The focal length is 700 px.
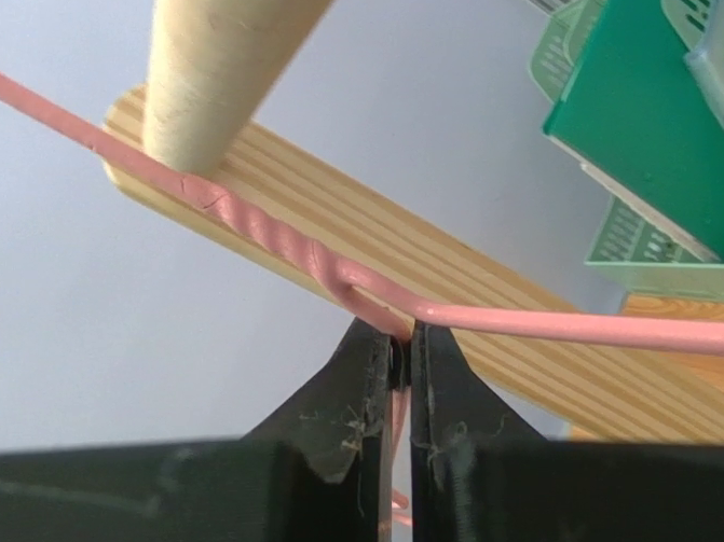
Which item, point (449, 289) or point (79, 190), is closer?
point (449, 289)

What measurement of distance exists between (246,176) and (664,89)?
0.479m

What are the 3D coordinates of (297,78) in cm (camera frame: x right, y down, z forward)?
(-7.7, -23.5, 84.4)

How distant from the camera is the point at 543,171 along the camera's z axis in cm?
93.2

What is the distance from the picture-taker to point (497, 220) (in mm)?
917

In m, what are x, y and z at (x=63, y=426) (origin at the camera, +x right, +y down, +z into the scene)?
(-0.326, 0.170, 0.791)

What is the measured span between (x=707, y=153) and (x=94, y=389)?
27.03 inches

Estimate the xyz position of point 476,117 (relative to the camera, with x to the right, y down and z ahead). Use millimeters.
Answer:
(152, -203, 906)

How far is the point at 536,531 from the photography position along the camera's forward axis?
1.24 inches

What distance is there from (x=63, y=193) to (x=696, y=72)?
0.660 m

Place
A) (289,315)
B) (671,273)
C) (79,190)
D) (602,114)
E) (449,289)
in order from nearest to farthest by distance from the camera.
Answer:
(449,289) < (602,114) < (671,273) < (79,190) < (289,315)

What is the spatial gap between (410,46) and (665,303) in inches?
17.82

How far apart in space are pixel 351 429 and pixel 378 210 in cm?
20.3

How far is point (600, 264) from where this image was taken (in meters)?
0.829

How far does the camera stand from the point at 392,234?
283 millimetres

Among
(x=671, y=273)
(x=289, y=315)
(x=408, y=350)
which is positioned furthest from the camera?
(x=289, y=315)

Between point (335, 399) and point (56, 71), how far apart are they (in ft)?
2.600

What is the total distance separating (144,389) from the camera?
811 mm

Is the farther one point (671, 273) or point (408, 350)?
point (671, 273)

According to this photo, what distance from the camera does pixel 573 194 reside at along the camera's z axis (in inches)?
37.18

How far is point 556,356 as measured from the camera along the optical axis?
305mm

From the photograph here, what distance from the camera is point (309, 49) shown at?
0.846m
